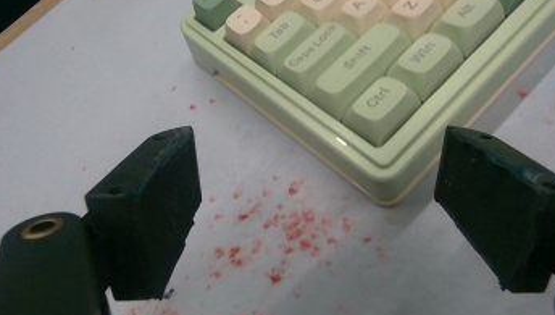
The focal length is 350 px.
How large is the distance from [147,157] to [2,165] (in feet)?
0.678

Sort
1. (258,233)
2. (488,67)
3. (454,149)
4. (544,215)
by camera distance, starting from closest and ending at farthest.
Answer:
(544,215)
(454,149)
(488,67)
(258,233)

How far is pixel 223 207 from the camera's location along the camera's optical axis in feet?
0.508

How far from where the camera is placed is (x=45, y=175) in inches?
8.39

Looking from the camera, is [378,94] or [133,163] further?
[378,94]

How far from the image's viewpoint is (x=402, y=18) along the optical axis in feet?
0.428

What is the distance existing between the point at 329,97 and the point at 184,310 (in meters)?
0.100

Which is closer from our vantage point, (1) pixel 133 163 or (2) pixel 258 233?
(1) pixel 133 163

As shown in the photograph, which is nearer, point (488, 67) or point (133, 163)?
point (133, 163)

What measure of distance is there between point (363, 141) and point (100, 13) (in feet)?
0.863

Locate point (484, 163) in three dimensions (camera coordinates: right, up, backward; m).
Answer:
(0.050, -0.002, -0.080)

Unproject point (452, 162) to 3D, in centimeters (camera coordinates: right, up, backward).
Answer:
(4.8, -0.1, -9.3)

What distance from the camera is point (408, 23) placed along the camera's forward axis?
13.0 cm

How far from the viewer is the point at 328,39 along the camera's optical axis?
0.138 metres

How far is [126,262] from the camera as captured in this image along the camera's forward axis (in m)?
0.075

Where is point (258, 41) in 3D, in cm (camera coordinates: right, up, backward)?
(-0.7, 4.9, -14.9)

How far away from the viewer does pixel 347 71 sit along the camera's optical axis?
0.127 metres

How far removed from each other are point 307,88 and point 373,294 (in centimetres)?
7.9

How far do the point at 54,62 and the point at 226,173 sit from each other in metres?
0.201

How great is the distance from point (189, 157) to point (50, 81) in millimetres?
223

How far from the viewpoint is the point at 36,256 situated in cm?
6.5

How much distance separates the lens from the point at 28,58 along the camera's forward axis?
297 millimetres

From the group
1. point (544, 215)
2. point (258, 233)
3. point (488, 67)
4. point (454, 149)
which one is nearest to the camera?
point (544, 215)
